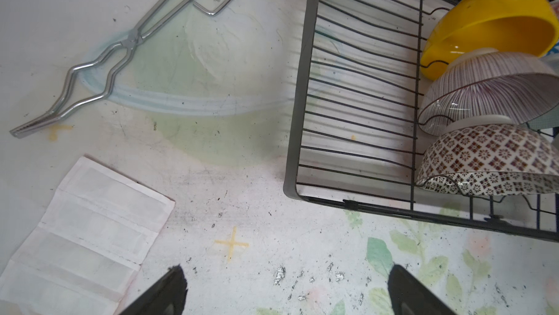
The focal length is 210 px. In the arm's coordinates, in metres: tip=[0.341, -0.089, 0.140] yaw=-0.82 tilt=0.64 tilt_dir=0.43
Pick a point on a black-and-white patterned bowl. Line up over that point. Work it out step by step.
Black-and-white patterned bowl: pixel (492, 155)
Spot straight below the gripper: (259, 231)
Error right in the image ~ 0.185 m
Error up in the image ~ 0.065 m
Image right, in the arm's axes = (cos(yaw), sin(yaw)) = (cos(-0.82), sin(-0.82)) = (0.682, -0.731)
Image up, in the arm's axes = (-sin(yaw), cos(yaw)) = (0.731, 0.682)
Move = error right * image right + error up * image up = 0.185 * (0.682, -0.731) + 0.065 * (0.731, 0.682) = (0.174, -0.091) m
New position = tip + move = (0.341, -0.089) + (0.174, -0.091) = (0.515, -0.180) m
Length of the move = sqrt(0.174**2 + (-0.091)**2) = 0.196 m
Lined up before the move (within 0.02 m)? 0.196 >= 0.02, so no
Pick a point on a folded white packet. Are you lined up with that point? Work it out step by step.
Folded white packet: pixel (83, 232)
Spot straight below the gripper: (259, 231)
Error right in the image ~ -0.152 m
Error up in the image ~ 0.005 m
Image right, in the arm's axes = (cos(yaw), sin(yaw)) = (cos(-0.82), sin(-0.82)) = (0.682, -0.731)
Image up, in the arm's axes = (-sin(yaw), cos(yaw)) = (0.731, 0.682)
Move = error right * image right + error up * image up = -0.152 * (0.682, -0.731) + 0.005 * (0.731, 0.682) = (-0.100, 0.115) m
New position = tip + move = (0.341, -0.089) + (-0.100, 0.115) = (0.241, 0.026) m
Length of the move = sqrt((-0.100)**2 + 0.115**2) = 0.152 m
Lined up (within 0.02 m)? 0.152 >= 0.02, so no
